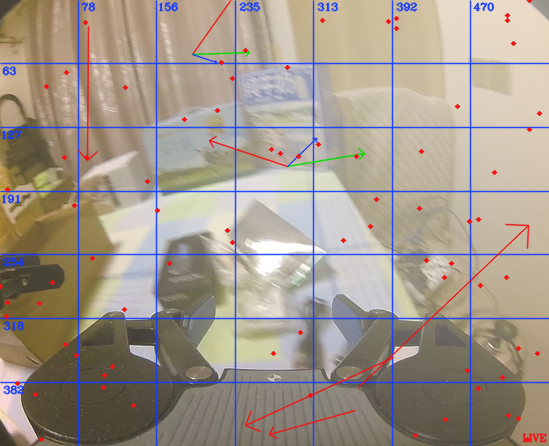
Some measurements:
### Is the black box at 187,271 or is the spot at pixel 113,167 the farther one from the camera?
the spot at pixel 113,167

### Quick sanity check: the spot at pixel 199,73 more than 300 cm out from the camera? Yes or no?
no

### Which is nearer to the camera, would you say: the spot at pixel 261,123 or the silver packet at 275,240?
the silver packet at 275,240

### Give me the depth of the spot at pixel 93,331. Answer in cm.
6.6 cm

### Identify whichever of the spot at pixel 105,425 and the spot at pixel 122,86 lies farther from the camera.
the spot at pixel 122,86

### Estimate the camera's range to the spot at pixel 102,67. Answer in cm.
111.8 cm

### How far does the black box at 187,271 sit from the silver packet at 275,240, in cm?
13.0 cm

